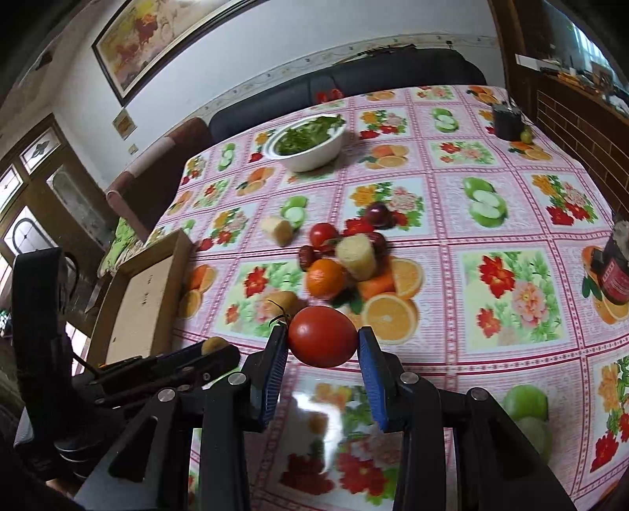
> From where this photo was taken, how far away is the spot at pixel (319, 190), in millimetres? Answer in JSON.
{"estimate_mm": 333}
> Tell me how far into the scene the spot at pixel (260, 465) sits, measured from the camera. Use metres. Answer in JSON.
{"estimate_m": 0.138}
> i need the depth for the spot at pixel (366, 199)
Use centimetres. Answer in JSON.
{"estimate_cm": 28.8}
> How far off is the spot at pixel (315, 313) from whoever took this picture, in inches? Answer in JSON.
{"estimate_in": 4.5}
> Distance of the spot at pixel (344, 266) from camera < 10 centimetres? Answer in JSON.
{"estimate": false}
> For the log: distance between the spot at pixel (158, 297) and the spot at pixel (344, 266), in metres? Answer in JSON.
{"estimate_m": 0.294}
